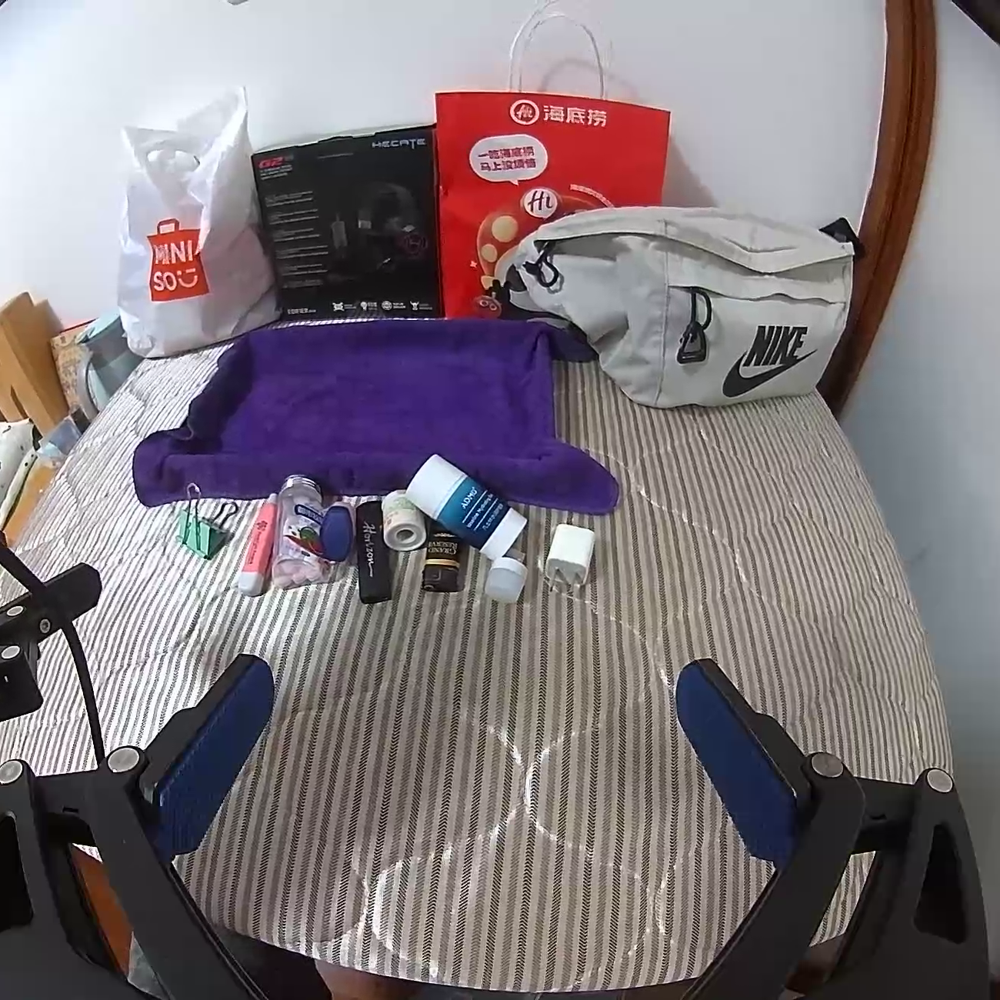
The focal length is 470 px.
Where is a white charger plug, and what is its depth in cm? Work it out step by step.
Location: (571, 556)
Endpoints: (563, 580), (577, 526)
Size in pixels = sqrt((577 - 563)**2 + (580 - 526)**2) = 56 px
Real size ~ 3.6 cm
Depth = focal length * real size / size in pixels = 470 * 3.6 / 56 = 30.2 cm
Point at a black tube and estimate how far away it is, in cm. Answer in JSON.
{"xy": [372, 562], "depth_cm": 30.9}
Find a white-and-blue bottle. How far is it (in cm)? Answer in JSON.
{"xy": [467, 512], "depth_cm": 29.6}
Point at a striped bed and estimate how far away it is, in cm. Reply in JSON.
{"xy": [736, 539], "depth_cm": 32.8}
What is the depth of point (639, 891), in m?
0.186
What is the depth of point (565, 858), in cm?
20.2
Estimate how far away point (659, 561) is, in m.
0.318
